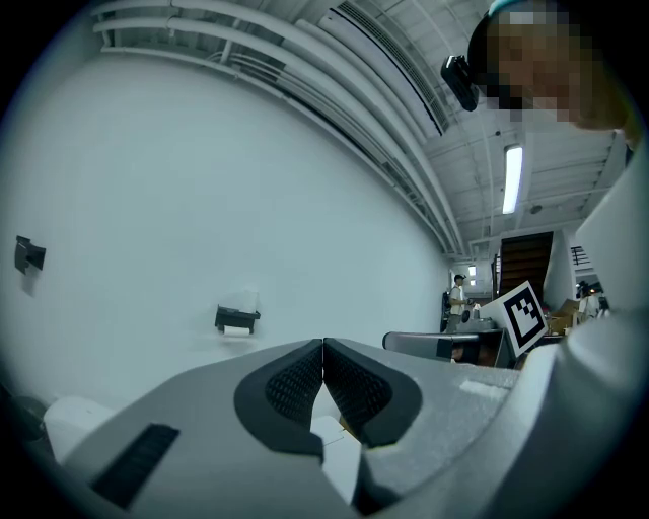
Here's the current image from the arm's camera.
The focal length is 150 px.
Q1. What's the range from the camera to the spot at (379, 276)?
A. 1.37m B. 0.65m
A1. A

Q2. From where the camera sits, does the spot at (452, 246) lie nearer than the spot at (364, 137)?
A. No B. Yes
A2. A

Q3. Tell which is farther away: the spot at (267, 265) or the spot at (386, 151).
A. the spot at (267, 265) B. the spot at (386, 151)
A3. B

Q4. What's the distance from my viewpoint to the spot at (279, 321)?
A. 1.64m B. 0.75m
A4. B

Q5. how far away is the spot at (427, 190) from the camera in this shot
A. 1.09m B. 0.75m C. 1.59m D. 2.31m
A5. C

